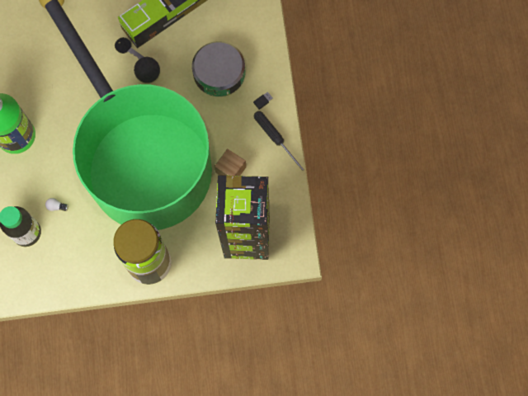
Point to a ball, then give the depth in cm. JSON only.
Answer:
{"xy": [147, 69], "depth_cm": 152.4}

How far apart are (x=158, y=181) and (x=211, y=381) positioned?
28.74 inches

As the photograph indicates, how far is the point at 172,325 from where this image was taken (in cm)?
213.5

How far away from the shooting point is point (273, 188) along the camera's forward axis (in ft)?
4.948

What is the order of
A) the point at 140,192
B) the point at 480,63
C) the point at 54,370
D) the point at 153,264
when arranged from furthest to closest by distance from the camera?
the point at 480,63
the point at 54,370
the point at 140,192
the point at 153,264

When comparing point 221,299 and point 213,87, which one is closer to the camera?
point 213,87

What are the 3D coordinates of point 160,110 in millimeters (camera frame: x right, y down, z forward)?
(-164, -139, 1519)

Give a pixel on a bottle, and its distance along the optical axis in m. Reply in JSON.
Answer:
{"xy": [20, 226], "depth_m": 1.414}

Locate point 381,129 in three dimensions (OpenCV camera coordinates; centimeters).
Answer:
(27.6, -16.0, 225.6)

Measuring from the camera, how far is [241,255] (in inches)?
57.16

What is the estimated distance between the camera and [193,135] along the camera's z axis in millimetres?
1530

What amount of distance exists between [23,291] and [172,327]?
2.299 feet

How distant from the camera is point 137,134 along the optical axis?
1.533m

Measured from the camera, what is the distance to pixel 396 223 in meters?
2.192

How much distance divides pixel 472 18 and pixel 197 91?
40.30 inches

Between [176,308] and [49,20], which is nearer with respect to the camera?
[49,20]

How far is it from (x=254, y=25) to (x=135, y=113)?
0.813ft

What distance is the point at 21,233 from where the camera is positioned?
55.95 inches

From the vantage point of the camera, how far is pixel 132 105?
4.904 ft
